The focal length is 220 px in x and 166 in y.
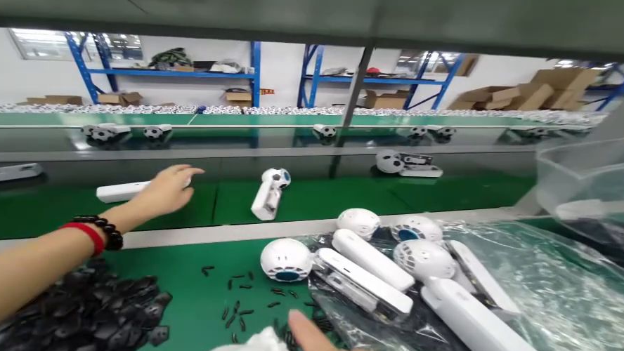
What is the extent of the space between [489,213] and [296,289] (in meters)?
0.451

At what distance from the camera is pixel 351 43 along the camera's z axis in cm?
92.3

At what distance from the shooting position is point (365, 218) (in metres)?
0.357

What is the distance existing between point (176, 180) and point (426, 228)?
1.302 feet

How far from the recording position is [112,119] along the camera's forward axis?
3.103 meters

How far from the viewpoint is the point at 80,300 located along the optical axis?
0.208m

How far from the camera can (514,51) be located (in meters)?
1.089

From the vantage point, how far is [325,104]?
3.261 m

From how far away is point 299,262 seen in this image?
0.870 ft

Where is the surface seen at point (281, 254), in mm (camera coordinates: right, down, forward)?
(-38, 125, 265)

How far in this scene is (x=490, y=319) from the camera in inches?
10.04

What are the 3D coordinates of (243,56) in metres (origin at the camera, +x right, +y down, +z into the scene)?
(-0.855, -1.992, 2.531)

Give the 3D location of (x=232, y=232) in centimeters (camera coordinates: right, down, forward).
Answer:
(-13.3, 12.6, 35.2)

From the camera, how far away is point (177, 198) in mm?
304

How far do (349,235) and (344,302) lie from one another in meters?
0.101
